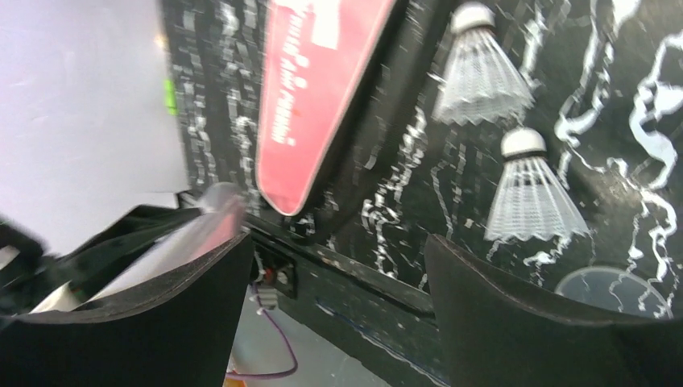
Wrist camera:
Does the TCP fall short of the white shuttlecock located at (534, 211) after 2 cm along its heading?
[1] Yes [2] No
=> 1
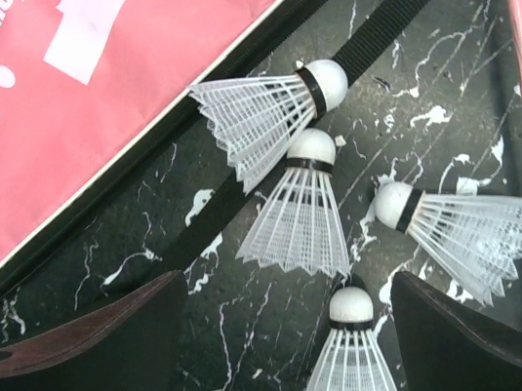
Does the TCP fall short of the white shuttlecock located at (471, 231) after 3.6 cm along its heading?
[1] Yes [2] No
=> 1
